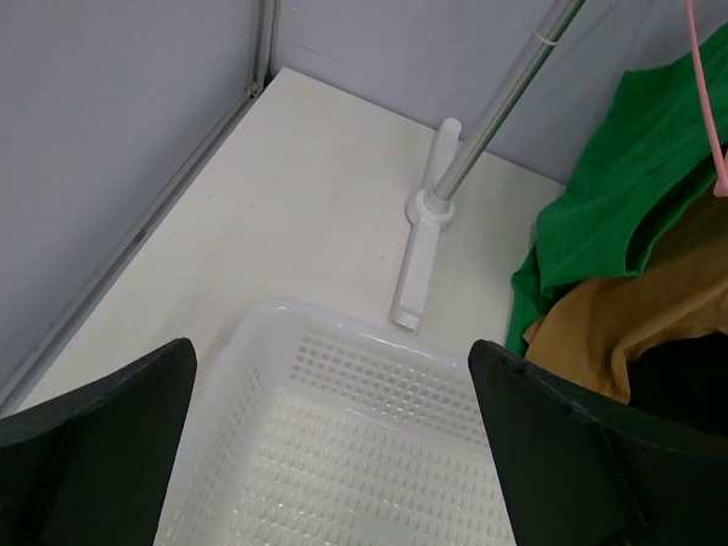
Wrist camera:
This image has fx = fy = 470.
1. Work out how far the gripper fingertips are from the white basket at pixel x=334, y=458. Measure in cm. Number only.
31.2
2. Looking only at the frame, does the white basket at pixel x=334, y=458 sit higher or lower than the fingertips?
lower
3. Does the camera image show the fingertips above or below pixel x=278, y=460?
above
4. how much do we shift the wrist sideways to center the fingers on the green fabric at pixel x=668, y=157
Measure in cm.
right by 26.7
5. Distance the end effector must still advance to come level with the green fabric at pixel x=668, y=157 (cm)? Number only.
25.3
